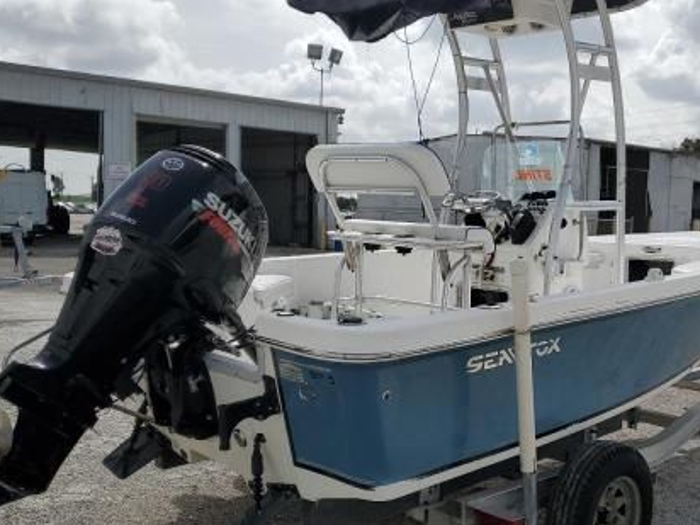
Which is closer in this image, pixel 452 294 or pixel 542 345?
pixel 542 345

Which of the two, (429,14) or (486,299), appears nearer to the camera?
(429,14)

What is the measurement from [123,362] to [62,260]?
57.9 feet

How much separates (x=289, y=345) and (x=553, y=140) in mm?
2477

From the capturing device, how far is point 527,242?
13.2 ft

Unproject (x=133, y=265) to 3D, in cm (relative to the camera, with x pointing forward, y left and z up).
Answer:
(305, 76, -1)

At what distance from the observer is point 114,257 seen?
3087 mm

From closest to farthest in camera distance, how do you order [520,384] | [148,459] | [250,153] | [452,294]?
[520,384], [148,459], [452,294], [250,153]

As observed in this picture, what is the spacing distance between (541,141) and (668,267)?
1415 mm

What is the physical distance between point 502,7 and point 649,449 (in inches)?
94.6

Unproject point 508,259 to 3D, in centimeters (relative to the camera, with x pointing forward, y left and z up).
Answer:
(428, -80, 2)

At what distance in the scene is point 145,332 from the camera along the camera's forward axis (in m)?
3.06

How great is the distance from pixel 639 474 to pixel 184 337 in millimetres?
1974

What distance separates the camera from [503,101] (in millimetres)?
5257

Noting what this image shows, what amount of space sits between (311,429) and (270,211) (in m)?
26.8

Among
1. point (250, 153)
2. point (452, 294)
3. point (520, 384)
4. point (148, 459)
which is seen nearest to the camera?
point (520, 384)

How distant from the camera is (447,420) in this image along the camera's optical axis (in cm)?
298

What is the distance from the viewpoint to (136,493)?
451cm

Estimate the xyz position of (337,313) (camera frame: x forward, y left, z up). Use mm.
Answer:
(3534, 51, -210)

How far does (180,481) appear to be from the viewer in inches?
184

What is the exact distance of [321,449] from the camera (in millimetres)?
2881

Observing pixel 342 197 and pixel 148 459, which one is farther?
pixel 342 197

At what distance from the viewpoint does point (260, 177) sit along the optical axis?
29916 mm
